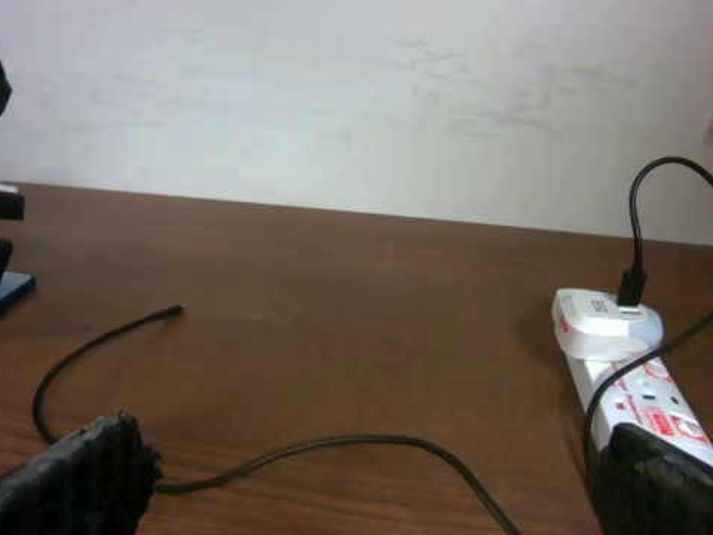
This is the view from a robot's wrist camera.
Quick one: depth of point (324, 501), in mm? 271 mm.
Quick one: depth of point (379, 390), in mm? 351 mm.
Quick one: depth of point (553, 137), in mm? 554 mm.
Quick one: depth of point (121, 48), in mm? 573 mm.
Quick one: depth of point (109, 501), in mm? 84 mm.
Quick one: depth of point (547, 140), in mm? 557 mm.
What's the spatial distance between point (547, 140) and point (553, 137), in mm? 7 mm.
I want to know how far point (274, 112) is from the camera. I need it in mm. 585 mm.
